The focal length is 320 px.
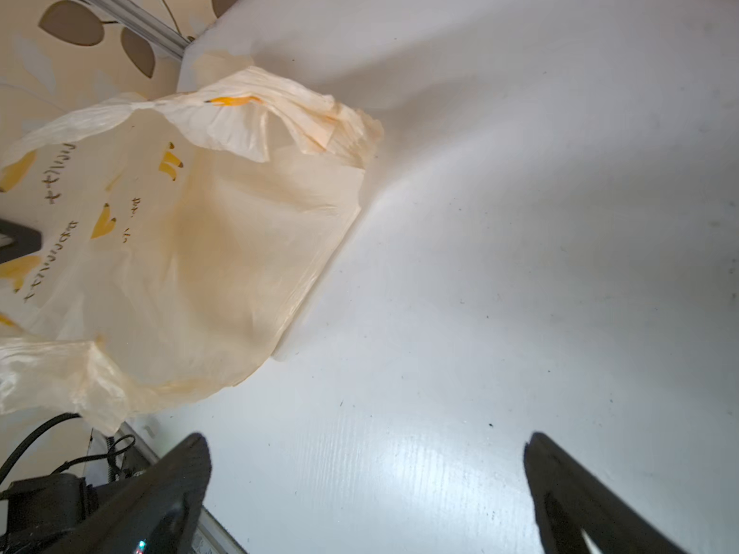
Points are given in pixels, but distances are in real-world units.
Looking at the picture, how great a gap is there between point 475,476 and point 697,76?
0.801 ft

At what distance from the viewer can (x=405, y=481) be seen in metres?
0.23

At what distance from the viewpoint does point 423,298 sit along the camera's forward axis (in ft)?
0.80

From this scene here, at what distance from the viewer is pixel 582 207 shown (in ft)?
0.62

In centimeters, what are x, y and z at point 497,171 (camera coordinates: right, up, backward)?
(9.0, 7.0, -22.3)

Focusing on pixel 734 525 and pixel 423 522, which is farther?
pixel 423 522

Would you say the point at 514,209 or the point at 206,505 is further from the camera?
the point at 206,505

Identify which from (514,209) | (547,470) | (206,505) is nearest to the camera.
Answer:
(547,470)

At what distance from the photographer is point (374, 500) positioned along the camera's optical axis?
0.24 metres

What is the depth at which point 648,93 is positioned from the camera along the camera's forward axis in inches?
6.98

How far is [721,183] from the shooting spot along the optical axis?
6.10 inches

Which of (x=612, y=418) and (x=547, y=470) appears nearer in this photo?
(x=547, y=470)

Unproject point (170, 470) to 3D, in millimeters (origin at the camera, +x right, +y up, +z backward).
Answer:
(-53, -48, -85)

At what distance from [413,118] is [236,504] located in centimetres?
40.7

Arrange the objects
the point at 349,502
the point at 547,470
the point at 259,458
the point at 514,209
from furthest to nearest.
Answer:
the point at 259,458, the point at 349,502, the point at 514,209, the point at 547,470

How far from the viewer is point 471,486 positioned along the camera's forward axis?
20.5 centimetres

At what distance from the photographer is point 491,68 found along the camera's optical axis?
9.34 inches

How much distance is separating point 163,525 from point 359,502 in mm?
203

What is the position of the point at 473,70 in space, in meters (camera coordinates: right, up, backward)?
(0.081, 0.152, -0.246)

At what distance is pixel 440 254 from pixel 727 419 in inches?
6.40

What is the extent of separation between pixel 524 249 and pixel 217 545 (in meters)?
0.42

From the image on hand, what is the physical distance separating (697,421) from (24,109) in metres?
0.92

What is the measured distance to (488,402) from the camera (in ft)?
0.67
